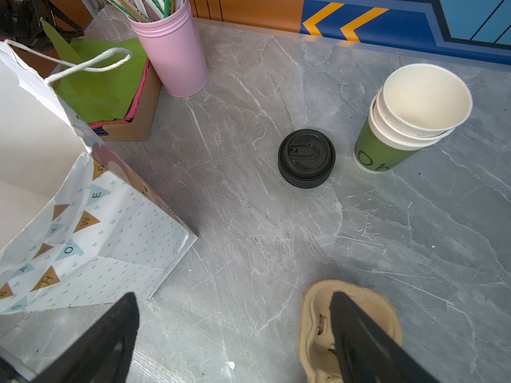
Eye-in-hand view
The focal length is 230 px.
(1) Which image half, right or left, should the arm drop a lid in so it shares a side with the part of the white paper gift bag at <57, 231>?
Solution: left
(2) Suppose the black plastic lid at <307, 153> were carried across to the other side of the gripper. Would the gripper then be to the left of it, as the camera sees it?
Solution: no
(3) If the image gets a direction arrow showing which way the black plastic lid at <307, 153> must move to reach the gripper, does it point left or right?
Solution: left
